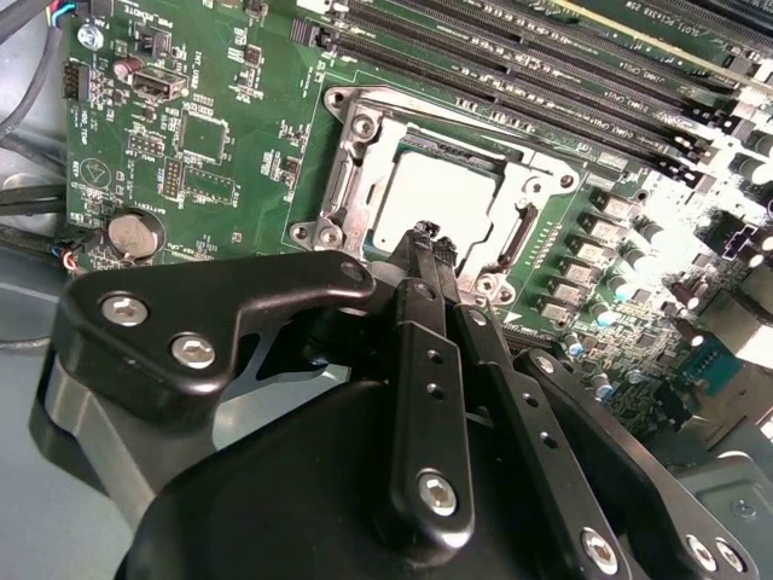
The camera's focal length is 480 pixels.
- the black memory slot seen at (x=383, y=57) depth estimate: 16.4cm.
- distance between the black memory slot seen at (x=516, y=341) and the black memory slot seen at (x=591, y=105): 10.8cm.
